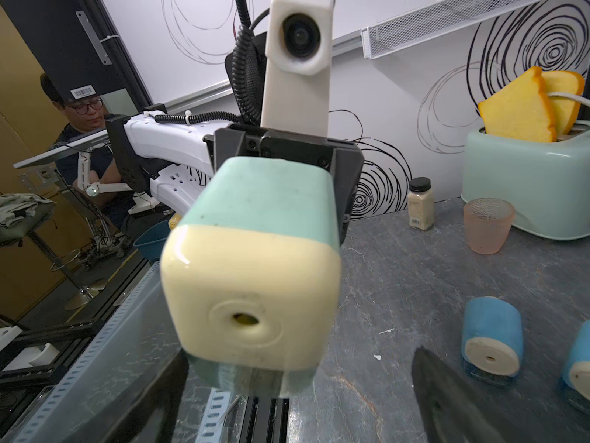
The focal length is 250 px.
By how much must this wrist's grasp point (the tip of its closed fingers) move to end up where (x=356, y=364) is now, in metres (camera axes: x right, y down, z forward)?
(0.090, 0.150, 0.276)

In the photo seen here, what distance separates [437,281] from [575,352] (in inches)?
7.92

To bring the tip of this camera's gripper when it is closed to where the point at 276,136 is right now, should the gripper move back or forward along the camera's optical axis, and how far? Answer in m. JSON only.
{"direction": "forward", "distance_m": 0.066}

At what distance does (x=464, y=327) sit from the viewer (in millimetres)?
300

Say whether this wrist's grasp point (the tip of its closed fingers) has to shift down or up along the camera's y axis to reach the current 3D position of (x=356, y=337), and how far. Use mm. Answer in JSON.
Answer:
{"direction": "down", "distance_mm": 128}

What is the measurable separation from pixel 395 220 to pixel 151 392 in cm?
62.4

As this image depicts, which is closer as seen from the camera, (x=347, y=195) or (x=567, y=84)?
(x=347, y=195)

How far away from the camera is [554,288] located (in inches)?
14.60

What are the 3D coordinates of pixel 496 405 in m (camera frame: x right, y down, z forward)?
(0.237, 0.201, 0.285)

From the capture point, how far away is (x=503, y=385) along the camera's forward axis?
29.2 centimetres

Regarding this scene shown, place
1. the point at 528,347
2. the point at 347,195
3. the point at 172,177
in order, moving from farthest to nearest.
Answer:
the point at 172,177 → the point at 528,347 → the point at 347,195

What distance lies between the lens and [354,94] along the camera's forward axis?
59.8cm

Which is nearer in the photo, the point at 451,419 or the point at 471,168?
the point at 451,419

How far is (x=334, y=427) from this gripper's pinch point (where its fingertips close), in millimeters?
300

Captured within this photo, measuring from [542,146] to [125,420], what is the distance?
1.878 feet

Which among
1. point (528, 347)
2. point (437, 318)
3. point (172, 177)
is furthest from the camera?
point (172, 177)

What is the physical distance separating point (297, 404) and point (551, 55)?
0.822 m

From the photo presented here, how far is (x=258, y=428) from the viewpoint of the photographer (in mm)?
342

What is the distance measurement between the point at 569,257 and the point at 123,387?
811mm

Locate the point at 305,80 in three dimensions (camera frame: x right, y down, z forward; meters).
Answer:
(0.007, -0.084, 0.159)

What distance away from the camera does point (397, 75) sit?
1.872ft

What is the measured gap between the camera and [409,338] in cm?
37.8

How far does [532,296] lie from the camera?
1.215 ft

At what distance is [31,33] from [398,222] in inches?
38.40

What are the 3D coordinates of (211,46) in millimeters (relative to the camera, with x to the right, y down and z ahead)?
(-190, -374, 570)

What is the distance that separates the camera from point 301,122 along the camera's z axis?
17.2 cm
